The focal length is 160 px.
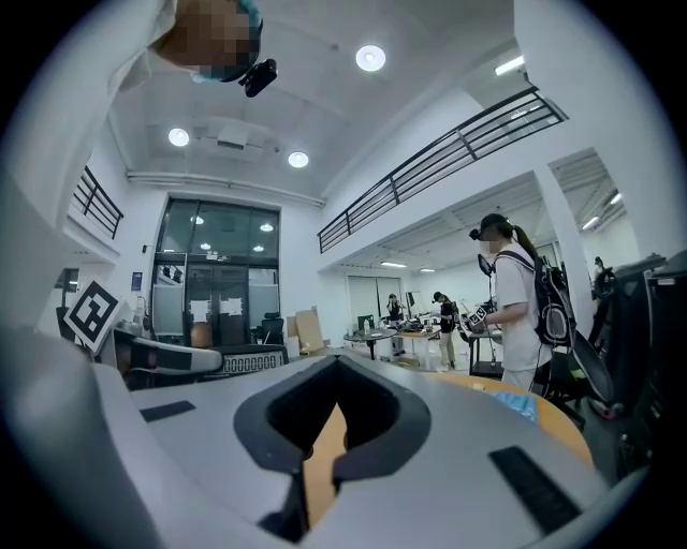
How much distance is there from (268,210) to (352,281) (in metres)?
3.489

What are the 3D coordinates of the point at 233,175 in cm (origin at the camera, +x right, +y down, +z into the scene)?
(-300.5, -269.0, 353.6)

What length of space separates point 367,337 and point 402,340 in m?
2.064

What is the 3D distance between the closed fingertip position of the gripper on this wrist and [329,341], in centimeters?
475.0

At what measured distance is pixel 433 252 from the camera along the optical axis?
13.271 feet

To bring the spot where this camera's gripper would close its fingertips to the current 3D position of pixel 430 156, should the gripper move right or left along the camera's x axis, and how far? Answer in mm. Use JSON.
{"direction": "right", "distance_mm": 1429}

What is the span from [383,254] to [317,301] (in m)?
2.266

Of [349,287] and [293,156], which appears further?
[349,287]

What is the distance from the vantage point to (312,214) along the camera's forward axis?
498.9cm

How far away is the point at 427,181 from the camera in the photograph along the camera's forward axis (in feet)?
7.559

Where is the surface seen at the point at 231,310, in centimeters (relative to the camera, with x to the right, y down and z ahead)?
(-283.1, 93.5, 357.5)

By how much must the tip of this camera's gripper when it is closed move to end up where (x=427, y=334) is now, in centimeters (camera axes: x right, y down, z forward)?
(150.5, 102.6, 249.5)

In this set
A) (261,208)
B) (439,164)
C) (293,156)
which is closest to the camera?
(439,164)

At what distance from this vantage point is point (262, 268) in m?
4.183

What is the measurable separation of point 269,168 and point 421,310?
7.134m

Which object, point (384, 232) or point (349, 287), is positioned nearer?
point (384, 232)

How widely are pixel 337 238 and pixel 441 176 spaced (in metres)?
2.789

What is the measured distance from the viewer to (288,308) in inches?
160.65

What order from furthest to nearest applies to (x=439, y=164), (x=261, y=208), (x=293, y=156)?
1. (x=261, y=208)
2. (x=293, y=156)
3. (x=439, y=164)

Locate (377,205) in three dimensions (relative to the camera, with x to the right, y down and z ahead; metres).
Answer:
(0.704, -1.422, 3.194)

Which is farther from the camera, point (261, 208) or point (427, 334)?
point (261, 208)

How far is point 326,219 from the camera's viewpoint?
15.788 ft

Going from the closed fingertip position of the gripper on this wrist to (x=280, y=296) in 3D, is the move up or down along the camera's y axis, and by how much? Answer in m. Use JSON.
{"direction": "down", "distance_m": 0.547}

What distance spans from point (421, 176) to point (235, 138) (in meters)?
3.739

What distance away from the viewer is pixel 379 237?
288.1 cm

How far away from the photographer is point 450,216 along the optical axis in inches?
95.11

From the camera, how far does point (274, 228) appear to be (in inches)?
178.33
